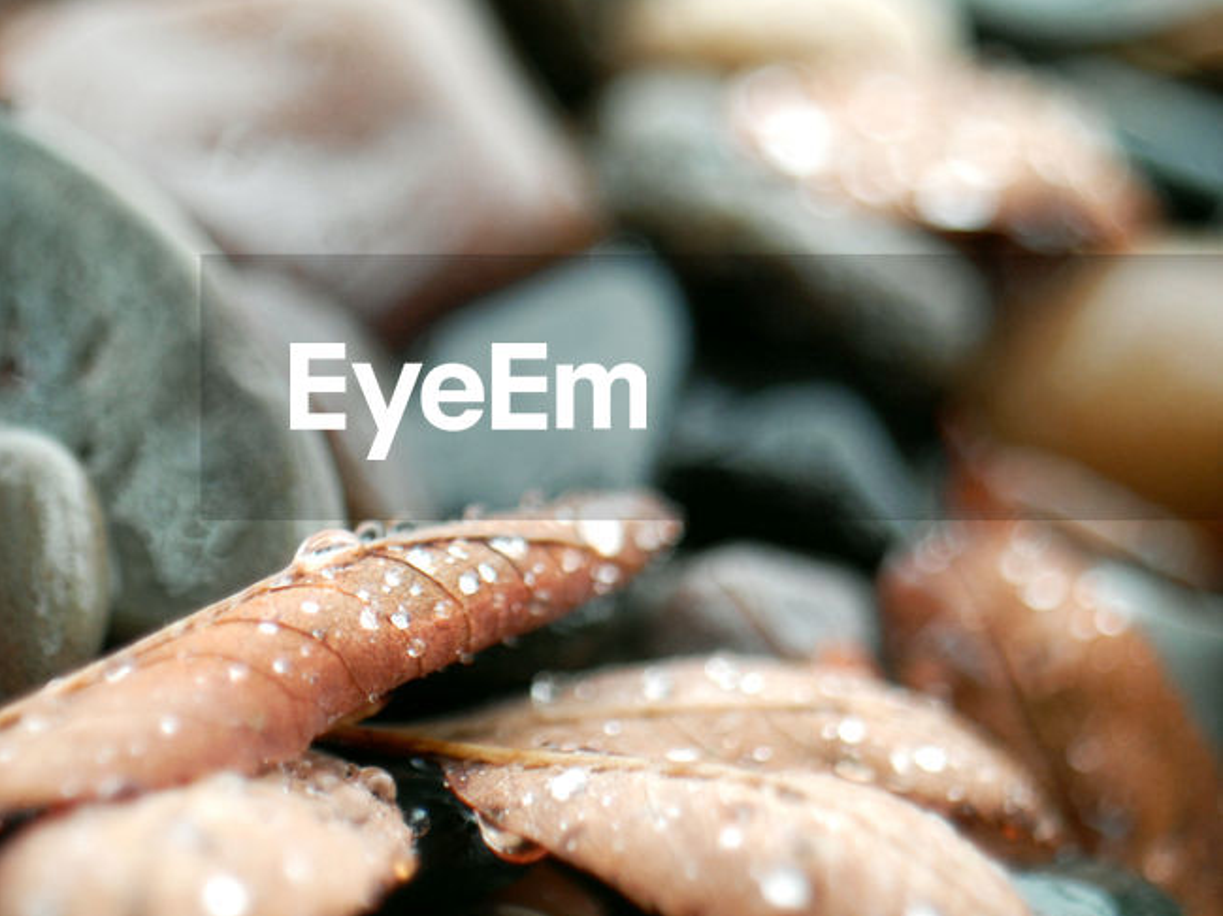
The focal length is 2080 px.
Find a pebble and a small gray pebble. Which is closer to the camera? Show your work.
Pebble: at (317, 117), depth ≈ 17.4 cm
Small gray pebble: at (19, 553), depth ≈ 11.0 cm
Comparison: 11.0 < 17.4
Closer to the camera: small gray pebble
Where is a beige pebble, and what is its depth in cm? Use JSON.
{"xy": [782, 4], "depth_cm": 21.9}
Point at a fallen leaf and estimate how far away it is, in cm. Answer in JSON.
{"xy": [259, 668], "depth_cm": 9.8}
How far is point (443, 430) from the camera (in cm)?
15.7
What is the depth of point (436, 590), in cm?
10.7
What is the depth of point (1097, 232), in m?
0.195
